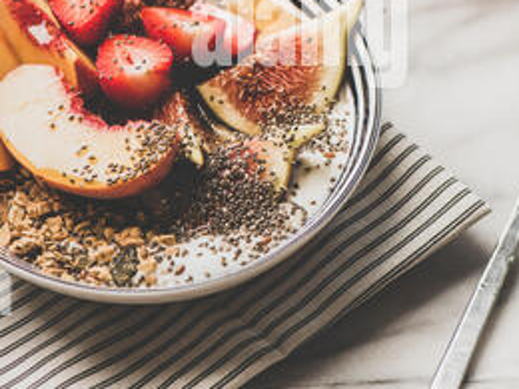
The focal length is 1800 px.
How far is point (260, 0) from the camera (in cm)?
66.0
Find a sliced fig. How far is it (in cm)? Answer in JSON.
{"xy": [286, 74], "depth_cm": 63.4}
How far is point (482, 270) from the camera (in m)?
0.630
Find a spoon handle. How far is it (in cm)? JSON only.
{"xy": [488, 292], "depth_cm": 61.7}
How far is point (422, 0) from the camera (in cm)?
70.6
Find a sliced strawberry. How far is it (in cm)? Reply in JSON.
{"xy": [184, 32], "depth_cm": 63.6}
